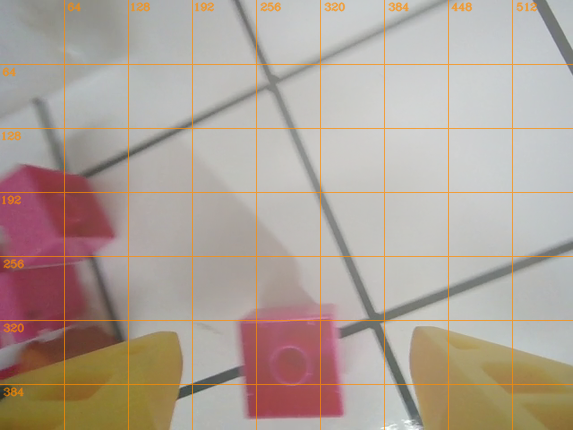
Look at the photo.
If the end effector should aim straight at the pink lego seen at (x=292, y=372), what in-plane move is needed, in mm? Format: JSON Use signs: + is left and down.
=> {"left_mm": 0, "down_mm": 22}
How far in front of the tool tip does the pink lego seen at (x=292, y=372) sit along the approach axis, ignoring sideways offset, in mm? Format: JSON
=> {"result_mm": 12}
